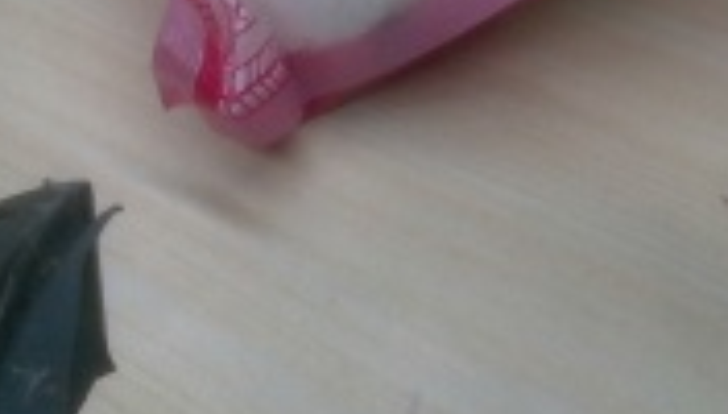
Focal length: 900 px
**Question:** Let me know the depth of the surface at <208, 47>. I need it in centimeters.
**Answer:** 15.7 centimeters

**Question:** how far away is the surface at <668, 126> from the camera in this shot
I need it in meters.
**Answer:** 0.177 meters

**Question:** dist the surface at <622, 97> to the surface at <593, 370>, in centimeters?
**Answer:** 6.0 centimeters

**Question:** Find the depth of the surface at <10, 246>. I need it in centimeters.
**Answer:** 8.0 centimeters

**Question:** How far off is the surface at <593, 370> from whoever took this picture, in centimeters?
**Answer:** 15.0 centimeters

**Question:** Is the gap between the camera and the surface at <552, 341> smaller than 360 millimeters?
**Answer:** yep

